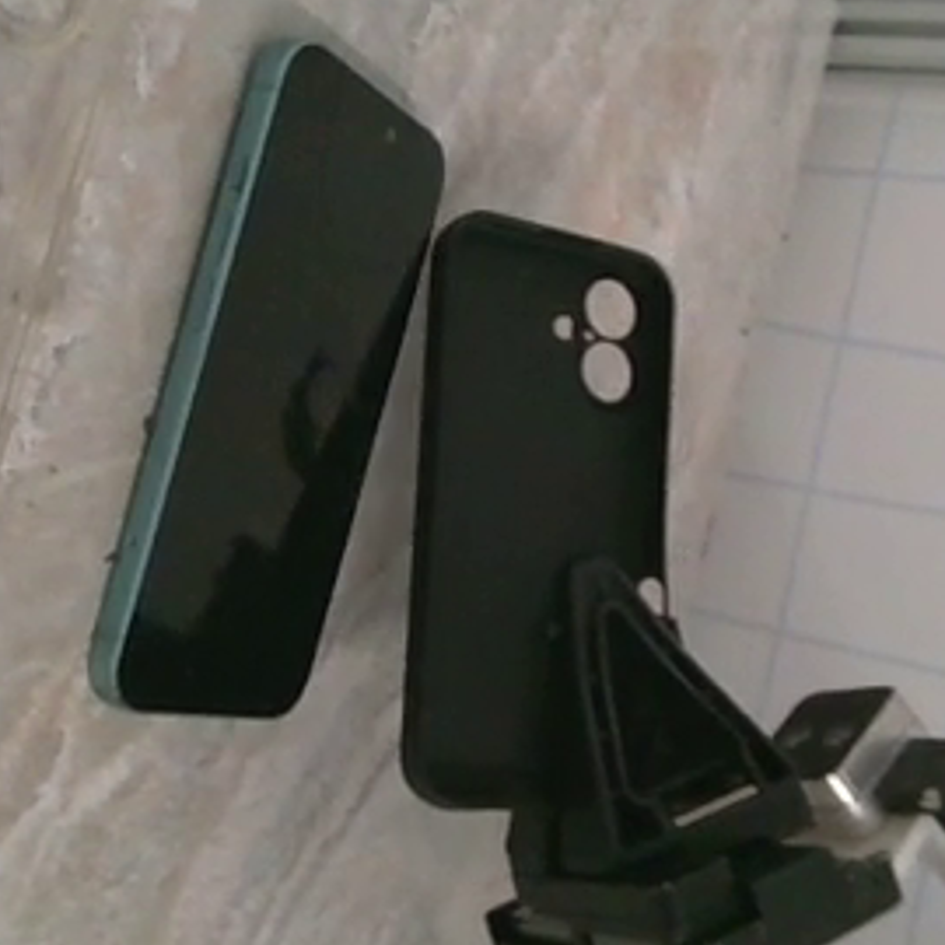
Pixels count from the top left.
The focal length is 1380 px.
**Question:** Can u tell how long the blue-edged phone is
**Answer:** 145 mm

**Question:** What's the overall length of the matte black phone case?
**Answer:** 148 mm

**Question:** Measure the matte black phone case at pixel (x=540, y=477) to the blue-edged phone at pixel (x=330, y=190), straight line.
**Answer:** 98 mm

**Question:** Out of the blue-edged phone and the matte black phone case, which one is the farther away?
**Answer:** The matte black phone case

